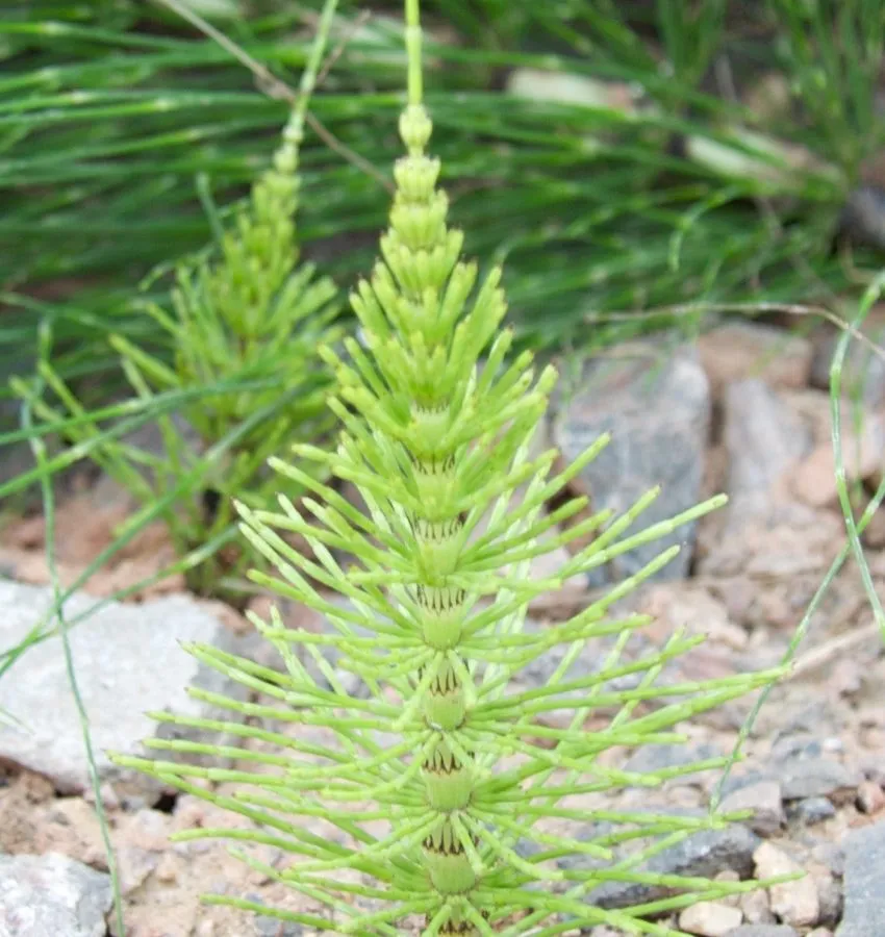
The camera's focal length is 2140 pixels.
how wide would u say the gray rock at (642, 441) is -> 1.8 in
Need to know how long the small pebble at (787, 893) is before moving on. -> 0.9 in
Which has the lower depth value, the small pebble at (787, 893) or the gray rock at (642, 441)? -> the small pebble
